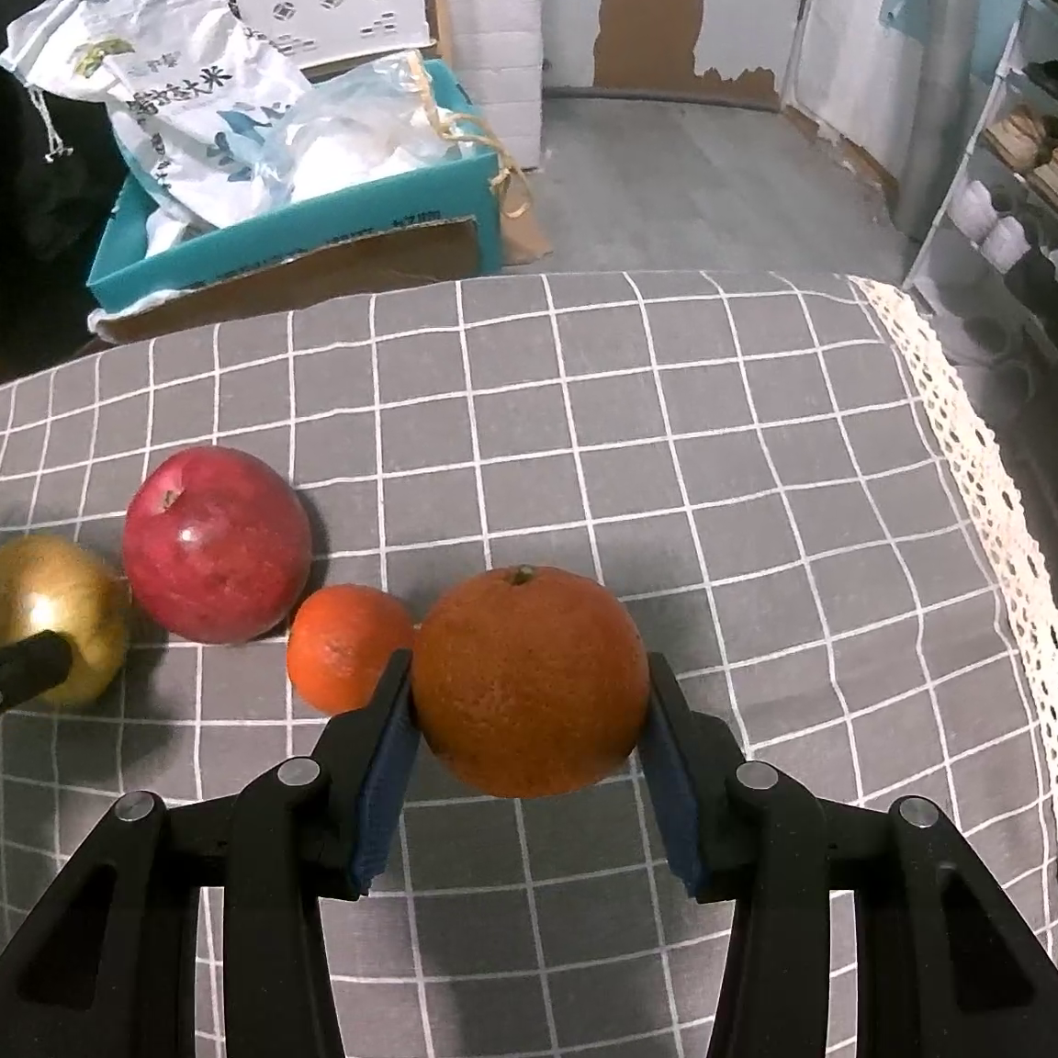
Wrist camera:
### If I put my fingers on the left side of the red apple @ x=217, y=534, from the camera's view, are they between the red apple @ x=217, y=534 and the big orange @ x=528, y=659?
no

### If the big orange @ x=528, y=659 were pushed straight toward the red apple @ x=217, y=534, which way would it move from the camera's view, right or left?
left

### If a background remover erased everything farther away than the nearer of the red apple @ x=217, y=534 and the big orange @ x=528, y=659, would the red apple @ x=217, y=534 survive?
no

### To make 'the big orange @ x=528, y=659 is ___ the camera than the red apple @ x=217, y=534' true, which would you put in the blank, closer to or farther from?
closer to

